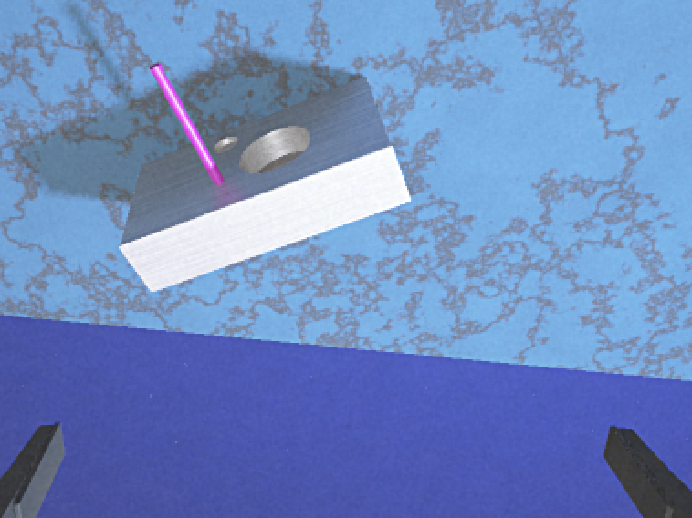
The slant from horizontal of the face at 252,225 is 0 deg.
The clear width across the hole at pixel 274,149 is 1.5 inches.
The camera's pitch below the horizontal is 50 deg.
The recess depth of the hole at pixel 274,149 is 0.6 inches.
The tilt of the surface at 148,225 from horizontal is 89 deg.
